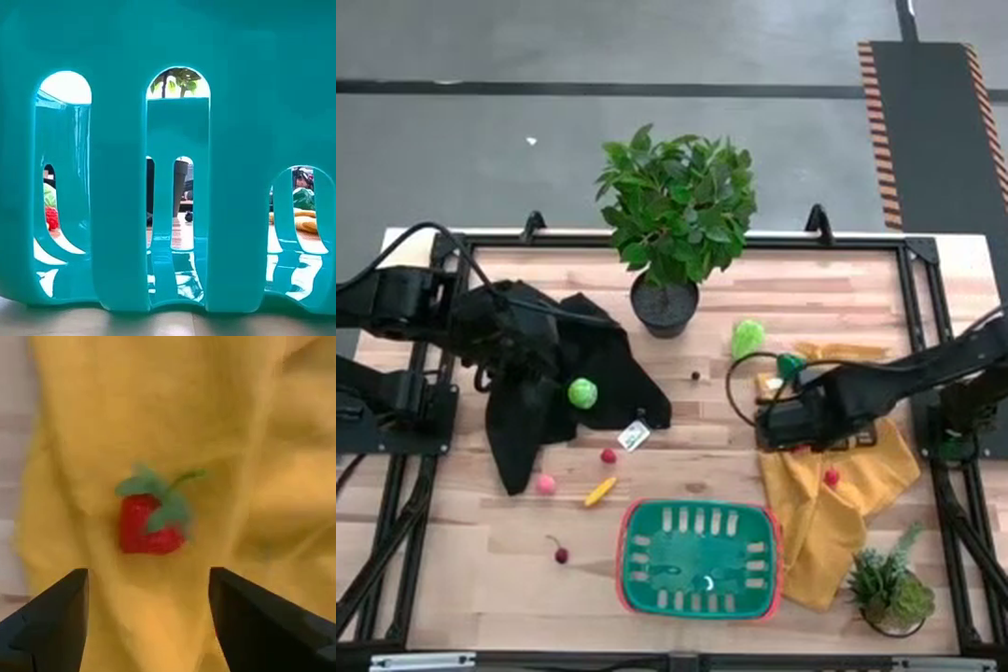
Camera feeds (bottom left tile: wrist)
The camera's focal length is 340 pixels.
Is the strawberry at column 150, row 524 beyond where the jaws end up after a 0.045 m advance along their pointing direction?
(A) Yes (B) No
(B) No

